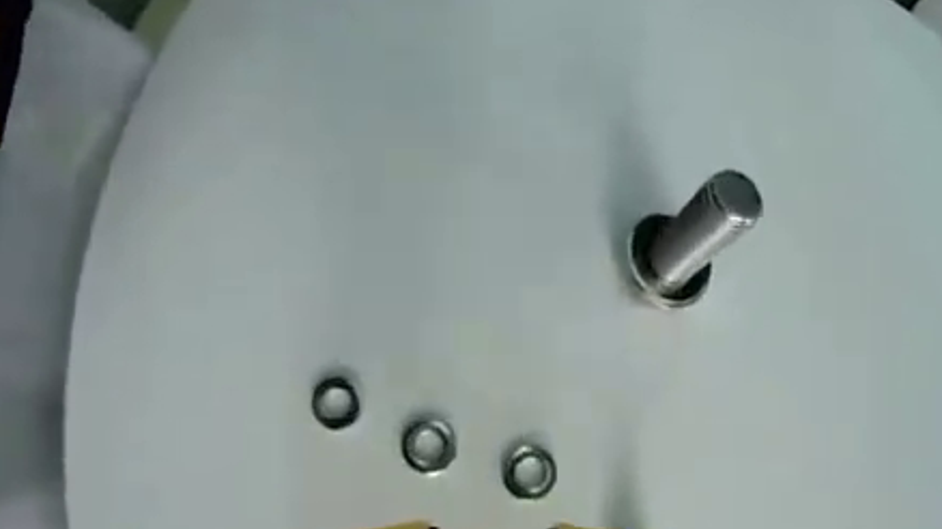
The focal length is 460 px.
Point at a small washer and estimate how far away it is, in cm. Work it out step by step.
Pixel: (426, 439)
Edges: (427, 418), (427, 474)
Size in pixels = 474 − 418 = 56 px
Real size ≈ 2.0 cm
Depth = focal length × real size ÷ size in pixels = 460 × 2.0 ÷ 56 = 16.4 cm
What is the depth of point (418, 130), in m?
0.19
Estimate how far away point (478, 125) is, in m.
0.19
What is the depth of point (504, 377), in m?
0.17
